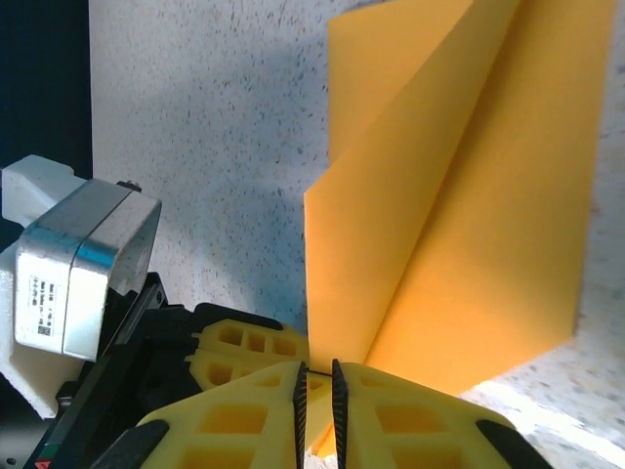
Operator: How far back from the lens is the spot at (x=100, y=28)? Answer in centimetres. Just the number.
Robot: 50.5
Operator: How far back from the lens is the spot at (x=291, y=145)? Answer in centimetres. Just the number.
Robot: 19.3
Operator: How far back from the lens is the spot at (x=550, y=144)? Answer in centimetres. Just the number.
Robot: 10.1
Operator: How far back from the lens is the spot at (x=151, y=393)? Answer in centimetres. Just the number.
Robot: 13.3
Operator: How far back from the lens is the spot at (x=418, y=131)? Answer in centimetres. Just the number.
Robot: 10.8
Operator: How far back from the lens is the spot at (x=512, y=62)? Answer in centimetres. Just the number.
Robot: 10.6
